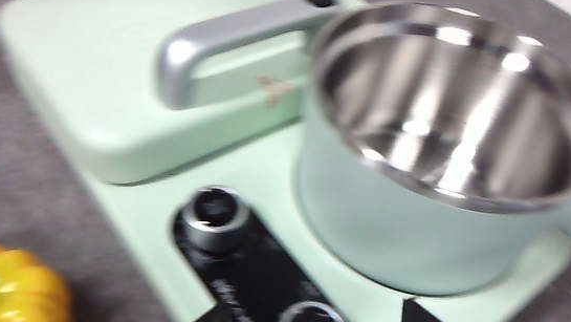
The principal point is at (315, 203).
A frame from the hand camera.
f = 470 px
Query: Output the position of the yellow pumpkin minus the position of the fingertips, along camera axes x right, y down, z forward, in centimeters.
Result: [-14.6, 2.6, 11.1]
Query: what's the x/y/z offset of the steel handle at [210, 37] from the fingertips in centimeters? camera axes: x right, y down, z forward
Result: [-5.9, -12.2, 14.0]
